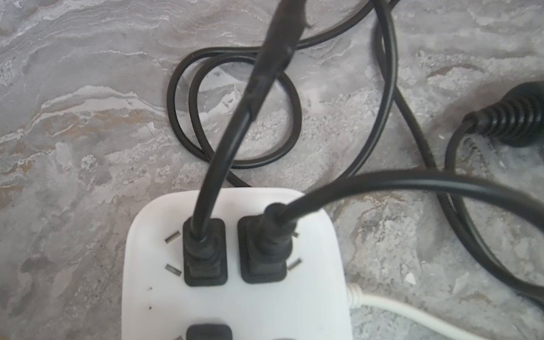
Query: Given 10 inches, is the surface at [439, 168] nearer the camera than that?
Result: Yes
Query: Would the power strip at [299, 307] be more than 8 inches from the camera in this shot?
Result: No
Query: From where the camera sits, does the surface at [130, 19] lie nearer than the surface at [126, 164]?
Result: No
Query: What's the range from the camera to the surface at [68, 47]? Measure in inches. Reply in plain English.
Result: Its depth is about 7 inches.
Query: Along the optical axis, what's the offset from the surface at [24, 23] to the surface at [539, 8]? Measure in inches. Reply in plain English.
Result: The gap is 3 inches.
